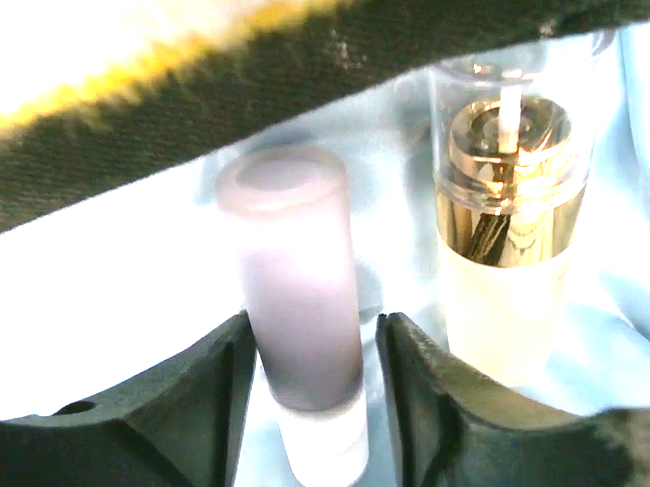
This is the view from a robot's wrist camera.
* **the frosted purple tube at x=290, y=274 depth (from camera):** 0.101 m
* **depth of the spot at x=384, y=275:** 0.145 m
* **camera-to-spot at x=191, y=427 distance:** 0.089 m
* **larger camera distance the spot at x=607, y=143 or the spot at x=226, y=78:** the spot at x=607, y=143
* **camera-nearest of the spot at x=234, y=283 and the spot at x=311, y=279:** the spot at x=311, y=279
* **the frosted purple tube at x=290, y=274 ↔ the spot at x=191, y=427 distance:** 0.038 m
